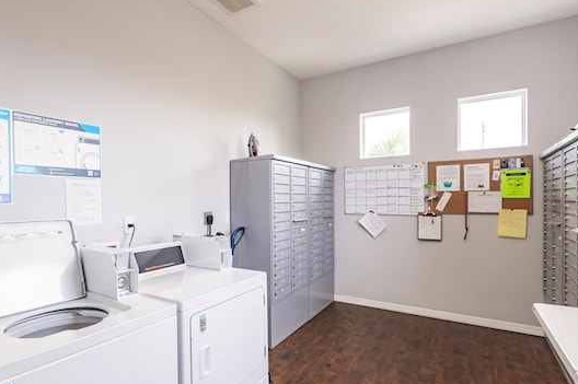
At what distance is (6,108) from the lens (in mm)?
1574

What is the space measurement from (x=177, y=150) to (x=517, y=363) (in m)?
3.22

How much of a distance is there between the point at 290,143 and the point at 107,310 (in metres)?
3.16

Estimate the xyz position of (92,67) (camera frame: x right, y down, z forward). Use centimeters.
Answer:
(-123, -78, 197)

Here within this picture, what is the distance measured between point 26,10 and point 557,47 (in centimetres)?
418

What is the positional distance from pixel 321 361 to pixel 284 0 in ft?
9.87

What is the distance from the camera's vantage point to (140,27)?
7.46ft

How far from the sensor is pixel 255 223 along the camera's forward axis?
2.93m

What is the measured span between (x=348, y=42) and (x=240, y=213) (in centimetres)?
213

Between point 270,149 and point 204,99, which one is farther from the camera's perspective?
point 270,149

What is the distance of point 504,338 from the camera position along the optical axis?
3.05m

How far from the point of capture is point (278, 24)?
3.03m

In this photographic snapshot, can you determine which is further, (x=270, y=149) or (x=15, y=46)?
(x=270, y=149)

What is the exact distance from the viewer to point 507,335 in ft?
10.3

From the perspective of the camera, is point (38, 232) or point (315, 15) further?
point (315, 15)

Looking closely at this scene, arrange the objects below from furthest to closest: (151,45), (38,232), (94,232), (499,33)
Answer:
(499,33)
(151,45)
(94,232)
(38,232)

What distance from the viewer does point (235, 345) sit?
5.45 feet

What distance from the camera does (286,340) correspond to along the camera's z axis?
2.98m

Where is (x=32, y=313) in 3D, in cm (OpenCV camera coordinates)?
(-114, 54, 135)

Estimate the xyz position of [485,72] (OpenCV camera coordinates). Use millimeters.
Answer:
(2020, -1225, 3389)

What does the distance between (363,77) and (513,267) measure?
8.76ft

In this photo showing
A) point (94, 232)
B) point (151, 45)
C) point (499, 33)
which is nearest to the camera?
point (94, 232)

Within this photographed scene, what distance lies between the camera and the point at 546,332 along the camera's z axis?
1.42 meters
